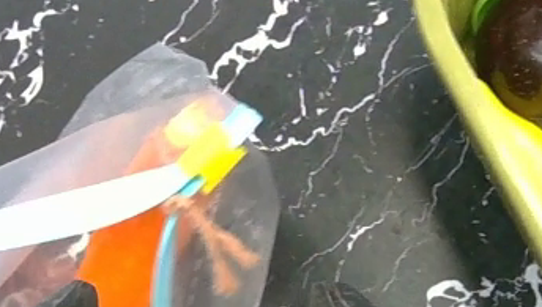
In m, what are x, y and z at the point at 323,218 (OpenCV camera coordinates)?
(0.030, 0.038, 0.397)

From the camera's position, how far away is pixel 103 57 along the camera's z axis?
45.1 cm

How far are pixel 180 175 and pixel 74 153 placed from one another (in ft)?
0.099

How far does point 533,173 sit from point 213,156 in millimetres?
109

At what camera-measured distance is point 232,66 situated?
16.85 inches

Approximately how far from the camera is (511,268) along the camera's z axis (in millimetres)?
368

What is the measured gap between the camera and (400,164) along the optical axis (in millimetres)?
392

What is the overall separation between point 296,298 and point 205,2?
0.636 ft

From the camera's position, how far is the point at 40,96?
0.458m

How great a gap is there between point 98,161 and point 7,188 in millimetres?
23

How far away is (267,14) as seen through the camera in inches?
16.88

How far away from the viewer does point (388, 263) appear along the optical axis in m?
0.384

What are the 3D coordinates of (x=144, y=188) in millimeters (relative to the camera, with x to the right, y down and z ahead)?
(-29, 8, 155)

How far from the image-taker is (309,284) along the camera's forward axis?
39.2cm

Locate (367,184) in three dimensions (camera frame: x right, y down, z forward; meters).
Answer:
(0.055, 0.019, 0.395)

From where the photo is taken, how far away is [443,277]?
14.79 inches
